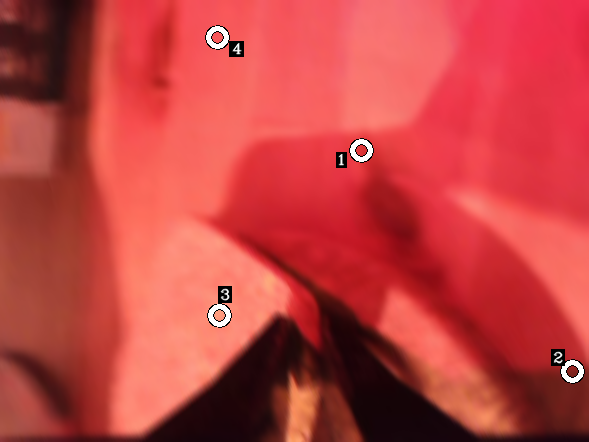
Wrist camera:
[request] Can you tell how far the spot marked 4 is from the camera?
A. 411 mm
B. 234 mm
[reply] B
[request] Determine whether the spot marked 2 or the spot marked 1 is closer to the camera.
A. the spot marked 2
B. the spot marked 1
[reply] A
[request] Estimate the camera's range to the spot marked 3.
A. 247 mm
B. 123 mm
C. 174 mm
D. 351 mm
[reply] C
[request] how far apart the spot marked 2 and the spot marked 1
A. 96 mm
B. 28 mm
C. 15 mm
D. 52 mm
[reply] A
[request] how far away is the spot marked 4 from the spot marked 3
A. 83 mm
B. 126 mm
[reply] B
